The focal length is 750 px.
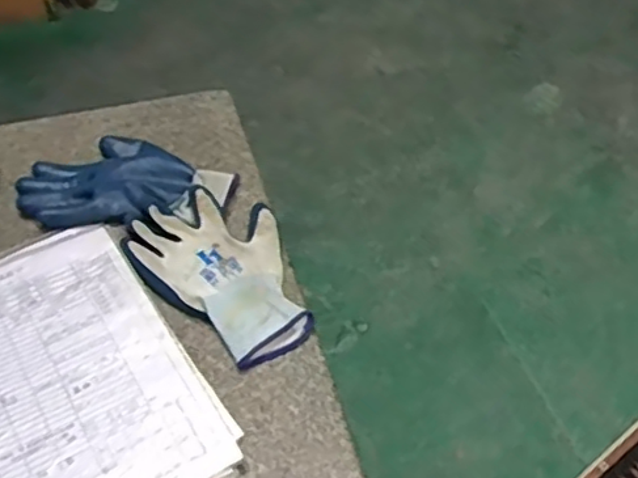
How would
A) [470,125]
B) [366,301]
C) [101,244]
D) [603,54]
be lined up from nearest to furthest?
[101,244] < [366,301] < [470,125] < [603,54]

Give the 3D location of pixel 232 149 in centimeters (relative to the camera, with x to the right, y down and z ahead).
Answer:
(-9.5, -9.7, 83.2)

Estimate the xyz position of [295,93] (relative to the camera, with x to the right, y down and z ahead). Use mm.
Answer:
(-56, -343, 1814)

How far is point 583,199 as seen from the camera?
1.54 metres

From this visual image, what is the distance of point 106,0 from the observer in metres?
1.94

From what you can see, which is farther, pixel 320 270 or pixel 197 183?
pixel 320 270

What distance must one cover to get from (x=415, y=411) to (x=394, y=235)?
1.352 feet

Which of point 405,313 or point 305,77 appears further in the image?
point 305,77

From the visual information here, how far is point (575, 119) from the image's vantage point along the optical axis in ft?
5.75

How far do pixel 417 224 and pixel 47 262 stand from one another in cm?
90.0

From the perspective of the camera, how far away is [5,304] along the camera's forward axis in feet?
2.20

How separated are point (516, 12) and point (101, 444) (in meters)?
1.75

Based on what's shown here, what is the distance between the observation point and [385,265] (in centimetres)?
140.5

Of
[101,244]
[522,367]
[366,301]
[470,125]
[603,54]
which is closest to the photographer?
[101,244]

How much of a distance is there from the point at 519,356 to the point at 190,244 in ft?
2.35

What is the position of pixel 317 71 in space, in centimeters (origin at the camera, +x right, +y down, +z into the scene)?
(-0.4, -40.6, 186.7)

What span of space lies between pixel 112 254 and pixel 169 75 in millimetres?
1163

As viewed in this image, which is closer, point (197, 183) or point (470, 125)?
point (197, 183)

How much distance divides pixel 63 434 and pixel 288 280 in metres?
0.24

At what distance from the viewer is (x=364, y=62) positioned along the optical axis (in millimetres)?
1906

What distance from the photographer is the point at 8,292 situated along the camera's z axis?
678mm

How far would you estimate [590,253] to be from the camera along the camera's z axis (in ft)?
4.65

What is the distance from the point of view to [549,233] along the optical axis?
1.46 metres
